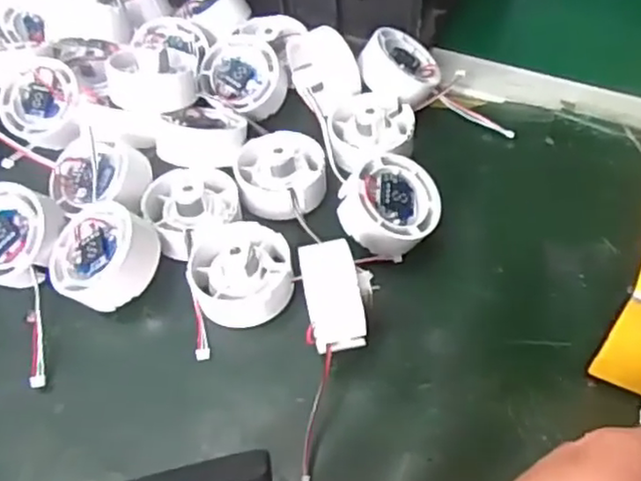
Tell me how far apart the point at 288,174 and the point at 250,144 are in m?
0.034

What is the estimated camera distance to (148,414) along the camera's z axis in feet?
1.093

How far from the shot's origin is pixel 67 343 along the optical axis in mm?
356

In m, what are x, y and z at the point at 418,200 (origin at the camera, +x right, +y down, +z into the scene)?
(0.056, -0.023, 0.377)

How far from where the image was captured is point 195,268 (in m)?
0.363

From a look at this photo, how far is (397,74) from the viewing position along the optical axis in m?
0.431

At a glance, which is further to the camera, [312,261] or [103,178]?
[103,178]

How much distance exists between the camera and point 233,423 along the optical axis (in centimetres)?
33.0

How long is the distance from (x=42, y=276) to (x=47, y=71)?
0.147 m

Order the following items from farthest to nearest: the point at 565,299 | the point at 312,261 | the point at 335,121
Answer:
the point at 335,121 → the point at 565,299 → the point at 312,261

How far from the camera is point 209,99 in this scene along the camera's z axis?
44.0 cm

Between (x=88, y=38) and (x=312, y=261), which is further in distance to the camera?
(x=88, y=38)

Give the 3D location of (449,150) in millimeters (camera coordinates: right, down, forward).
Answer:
(85, -59, 430)

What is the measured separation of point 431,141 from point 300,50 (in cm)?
10.6

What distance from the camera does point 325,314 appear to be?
1.049ft

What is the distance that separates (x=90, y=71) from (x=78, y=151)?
92mm

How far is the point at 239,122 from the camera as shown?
1.374 feet

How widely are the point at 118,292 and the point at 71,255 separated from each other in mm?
39

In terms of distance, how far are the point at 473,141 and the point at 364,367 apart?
0.598 feet

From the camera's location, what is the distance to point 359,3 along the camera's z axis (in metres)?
0.464

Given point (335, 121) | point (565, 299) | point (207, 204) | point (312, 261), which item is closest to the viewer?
point (312, 261)

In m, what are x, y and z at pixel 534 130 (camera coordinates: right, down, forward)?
(0.141, -0.073, 0.431)

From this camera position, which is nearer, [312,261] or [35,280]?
[312,261]
